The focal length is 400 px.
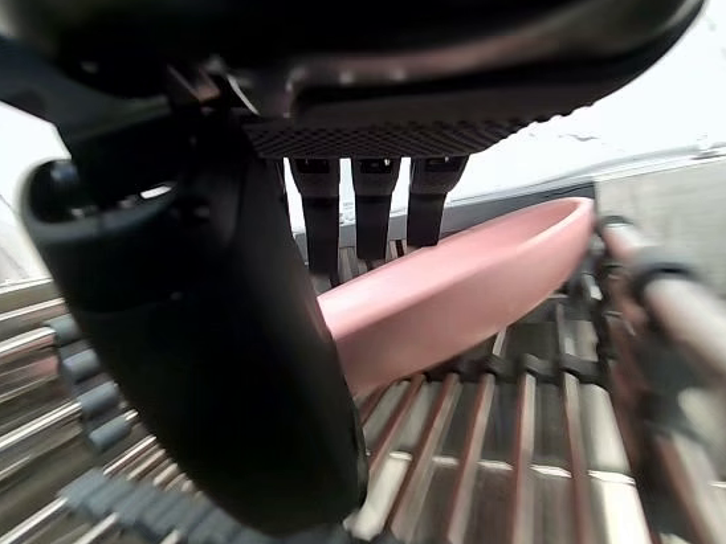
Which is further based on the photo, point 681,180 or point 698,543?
point 681,180

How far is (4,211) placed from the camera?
2.695 feet

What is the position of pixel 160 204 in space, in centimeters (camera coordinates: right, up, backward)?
(-2.5, 0.8, -4.9)

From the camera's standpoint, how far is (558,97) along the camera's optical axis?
0.05 metres

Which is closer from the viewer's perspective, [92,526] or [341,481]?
[341,481]

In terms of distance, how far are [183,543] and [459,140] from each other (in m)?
0.15

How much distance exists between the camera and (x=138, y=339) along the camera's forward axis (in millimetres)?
54

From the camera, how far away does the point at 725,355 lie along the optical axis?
0.07m

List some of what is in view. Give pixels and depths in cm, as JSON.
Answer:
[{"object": "pink dish", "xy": [468, 283], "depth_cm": 10.9}]

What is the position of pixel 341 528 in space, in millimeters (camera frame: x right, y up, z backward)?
(-7, -75, -116)

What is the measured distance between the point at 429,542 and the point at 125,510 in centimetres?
10.9

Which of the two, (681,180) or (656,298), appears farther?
(681,180)

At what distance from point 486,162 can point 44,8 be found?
40.4cm

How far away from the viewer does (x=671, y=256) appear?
110 millimetres

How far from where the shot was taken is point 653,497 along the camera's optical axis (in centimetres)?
11.7

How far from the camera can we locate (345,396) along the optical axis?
7.6 cm

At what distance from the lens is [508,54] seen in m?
0.05
